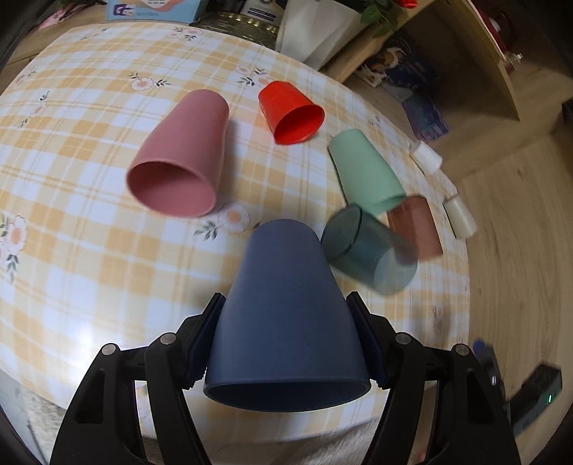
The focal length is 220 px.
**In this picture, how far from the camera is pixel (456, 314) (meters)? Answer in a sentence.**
That's 0.379 m.

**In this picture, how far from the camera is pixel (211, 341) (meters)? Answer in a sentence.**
I'd estimate 0.086 m.

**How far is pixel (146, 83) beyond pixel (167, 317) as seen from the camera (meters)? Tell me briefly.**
0.034 m farther.

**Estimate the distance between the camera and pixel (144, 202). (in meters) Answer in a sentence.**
I'd say 0.150 m.

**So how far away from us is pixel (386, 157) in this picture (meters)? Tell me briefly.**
Looks like 0.366 m.

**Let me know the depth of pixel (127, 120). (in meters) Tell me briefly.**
Depth: 0.166 m.

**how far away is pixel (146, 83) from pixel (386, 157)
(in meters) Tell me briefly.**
Best guess: 0.411 m.

